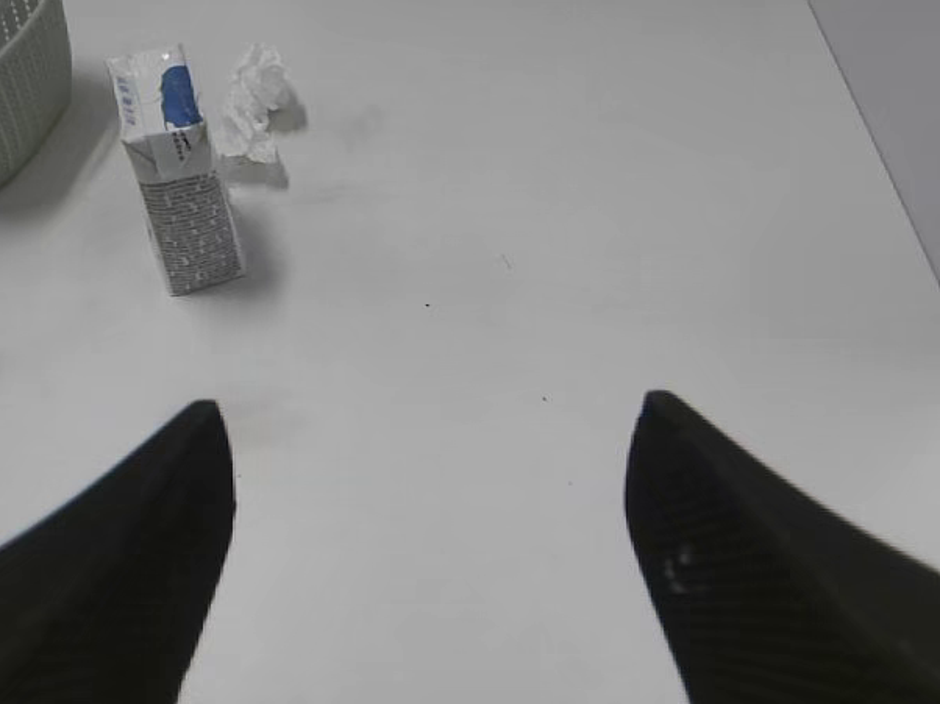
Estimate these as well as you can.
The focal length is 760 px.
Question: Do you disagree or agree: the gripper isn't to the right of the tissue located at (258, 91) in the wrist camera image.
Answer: Disagree.

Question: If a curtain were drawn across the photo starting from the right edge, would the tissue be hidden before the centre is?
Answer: No.

